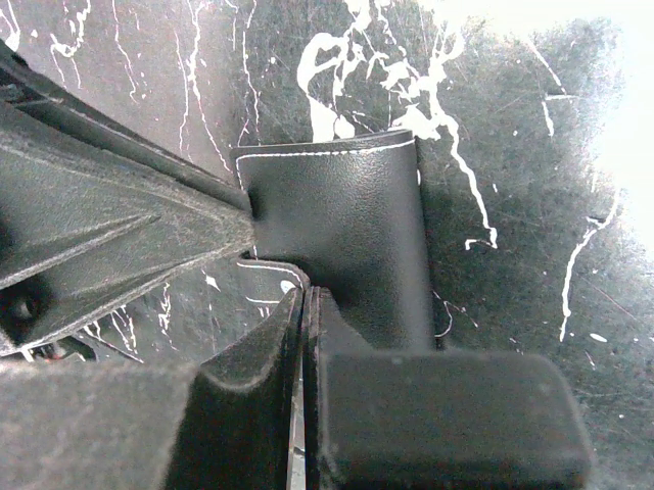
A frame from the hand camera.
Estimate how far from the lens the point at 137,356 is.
about 0.288 m
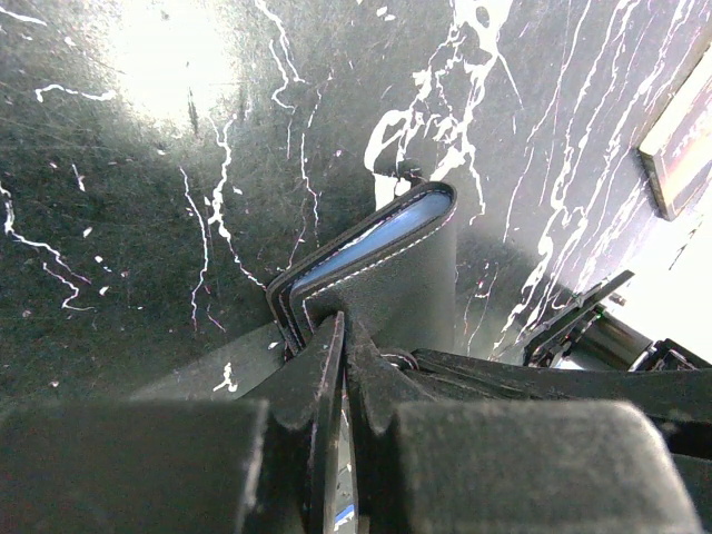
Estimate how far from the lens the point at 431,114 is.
about 0.146 m
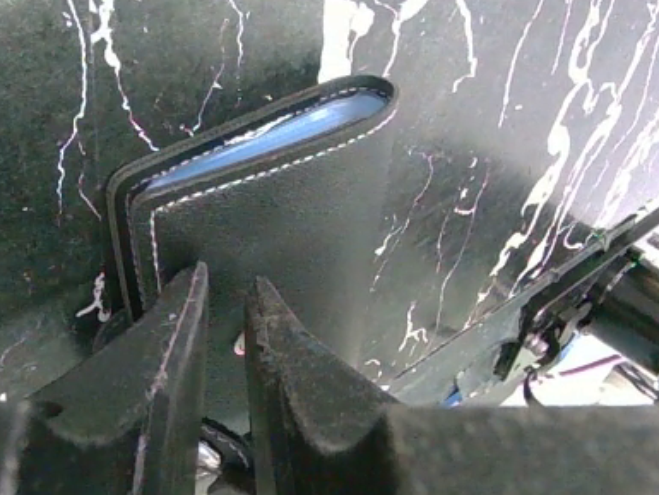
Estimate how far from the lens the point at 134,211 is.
about 0.127 m
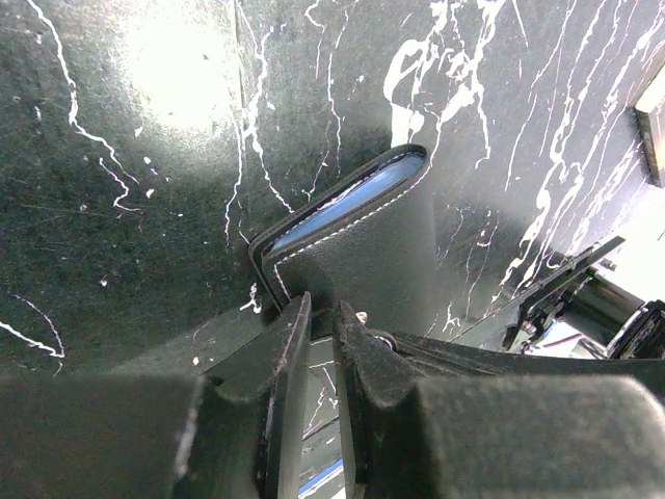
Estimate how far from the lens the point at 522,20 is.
about 0.161 m
